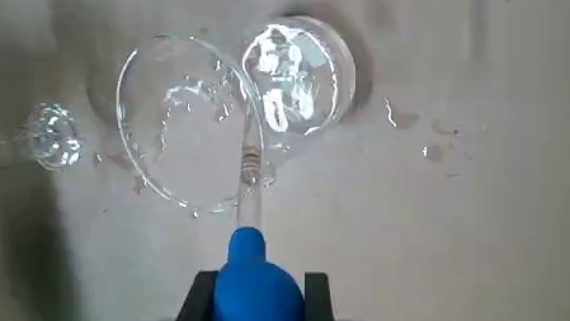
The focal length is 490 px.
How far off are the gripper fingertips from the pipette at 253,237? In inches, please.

0.7 inches.

